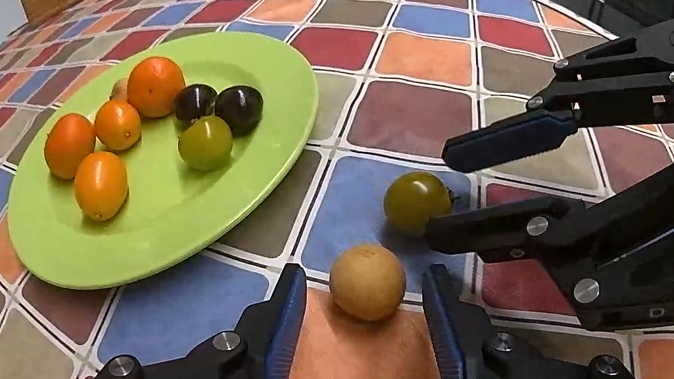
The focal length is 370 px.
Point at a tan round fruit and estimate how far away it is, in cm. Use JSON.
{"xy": [366, 279], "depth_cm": 11.9}
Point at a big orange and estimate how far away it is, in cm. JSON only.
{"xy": [155, 82], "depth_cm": 19.0}
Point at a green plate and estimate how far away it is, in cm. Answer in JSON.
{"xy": [178, 209], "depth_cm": 15.6}
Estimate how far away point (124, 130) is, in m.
0.181
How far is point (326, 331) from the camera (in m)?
0.129
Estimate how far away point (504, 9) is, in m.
0.335
